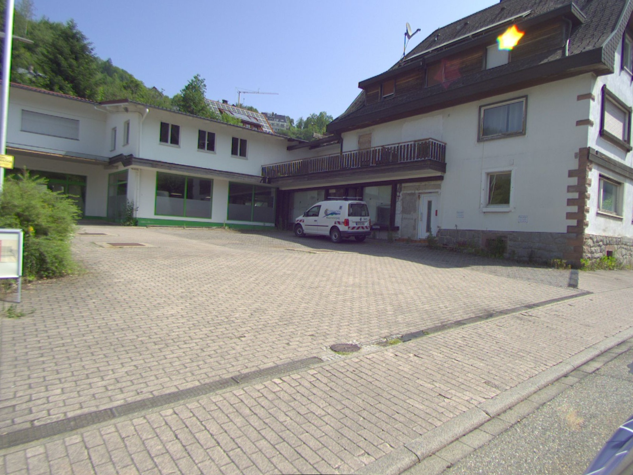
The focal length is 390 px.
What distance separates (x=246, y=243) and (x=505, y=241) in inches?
392

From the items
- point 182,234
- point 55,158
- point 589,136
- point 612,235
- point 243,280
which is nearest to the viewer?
point 243,280

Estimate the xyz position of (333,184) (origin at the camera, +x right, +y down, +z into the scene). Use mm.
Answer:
(990, -2977, 22893)

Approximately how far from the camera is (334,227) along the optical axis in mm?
17672

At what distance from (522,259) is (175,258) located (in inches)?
468

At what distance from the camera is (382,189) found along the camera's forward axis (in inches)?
795

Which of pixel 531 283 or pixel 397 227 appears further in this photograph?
pixel 397 227

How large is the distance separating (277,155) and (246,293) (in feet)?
69.3

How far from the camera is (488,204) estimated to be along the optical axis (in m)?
16.7

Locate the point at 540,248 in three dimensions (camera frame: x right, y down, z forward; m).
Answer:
(8.07, 0.39, 14.15)

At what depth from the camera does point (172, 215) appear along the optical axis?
22.7 m

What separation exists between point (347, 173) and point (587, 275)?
1154 centimetres

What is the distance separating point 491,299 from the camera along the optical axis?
773 centimetres

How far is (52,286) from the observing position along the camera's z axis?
6.20 metres

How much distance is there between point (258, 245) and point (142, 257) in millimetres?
5847

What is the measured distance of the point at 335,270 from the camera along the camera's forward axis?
937 cm

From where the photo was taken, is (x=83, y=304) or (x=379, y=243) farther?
(x=379, y=243)

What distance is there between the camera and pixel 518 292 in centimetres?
871

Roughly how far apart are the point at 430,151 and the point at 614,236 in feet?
25.5

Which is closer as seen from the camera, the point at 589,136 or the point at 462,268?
the point at 462,268

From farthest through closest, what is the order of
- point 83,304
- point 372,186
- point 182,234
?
point 372,186, point 182,234, point 83,304

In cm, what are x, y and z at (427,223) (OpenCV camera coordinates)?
(585, -74, 2068)

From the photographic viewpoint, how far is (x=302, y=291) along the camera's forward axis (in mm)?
7149
